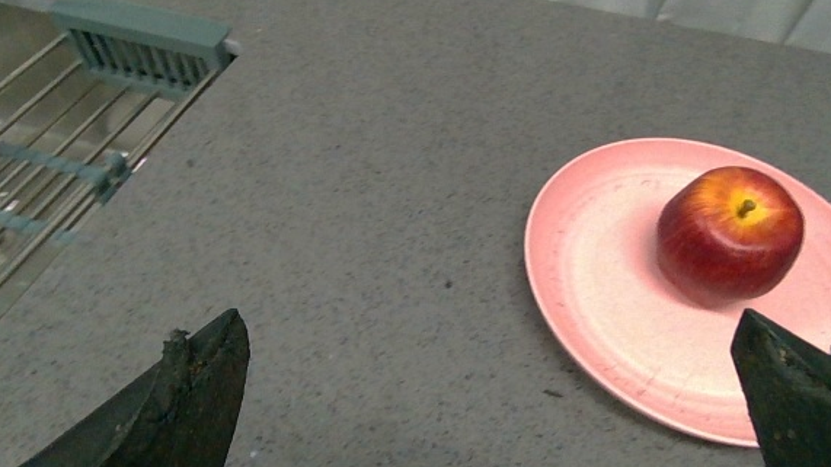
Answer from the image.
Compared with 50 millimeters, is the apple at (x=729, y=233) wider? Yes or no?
Yes

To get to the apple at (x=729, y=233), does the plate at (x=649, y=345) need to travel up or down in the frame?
Up

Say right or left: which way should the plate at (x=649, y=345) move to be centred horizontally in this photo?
Left

